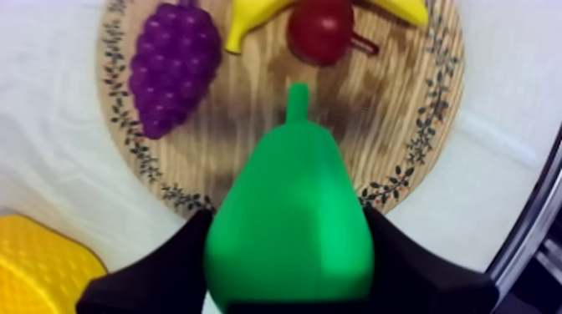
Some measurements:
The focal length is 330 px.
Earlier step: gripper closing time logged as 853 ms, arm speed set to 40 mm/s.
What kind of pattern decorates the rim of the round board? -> A dark leafy vine pattern
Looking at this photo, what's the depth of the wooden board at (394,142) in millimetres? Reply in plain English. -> The depth of the wooden board at (394,142) is 267 millimeters.
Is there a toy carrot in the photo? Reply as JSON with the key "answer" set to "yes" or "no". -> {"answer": "no"}
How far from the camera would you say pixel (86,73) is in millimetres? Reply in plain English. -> The range from the camera to pixel (86,73) is 286 millimeters.
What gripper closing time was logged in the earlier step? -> 853 ms
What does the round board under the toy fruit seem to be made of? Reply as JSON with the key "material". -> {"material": "wood"}
